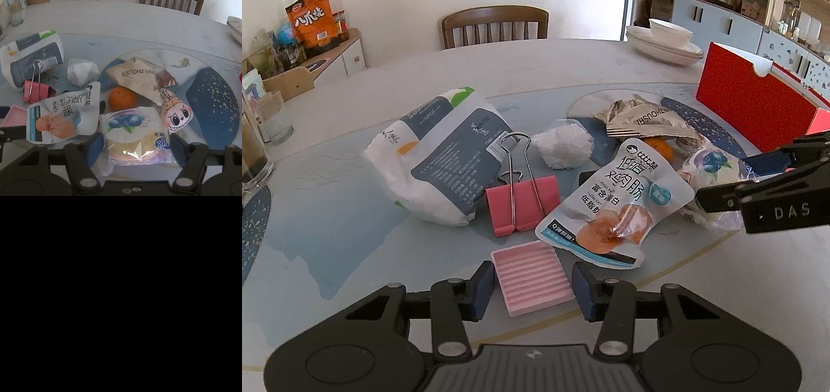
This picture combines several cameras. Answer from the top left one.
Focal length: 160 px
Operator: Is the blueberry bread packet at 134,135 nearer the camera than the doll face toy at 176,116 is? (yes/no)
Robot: Yes
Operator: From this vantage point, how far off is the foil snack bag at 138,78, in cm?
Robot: About 20.2 cm
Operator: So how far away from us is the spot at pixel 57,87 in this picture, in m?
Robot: About 0.253 m
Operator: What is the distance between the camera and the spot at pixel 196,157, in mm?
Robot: About 73 mm
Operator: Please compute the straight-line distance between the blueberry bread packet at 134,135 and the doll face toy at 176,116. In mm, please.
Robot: About 79 mm
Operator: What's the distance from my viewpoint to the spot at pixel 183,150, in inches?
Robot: About 3.8 in
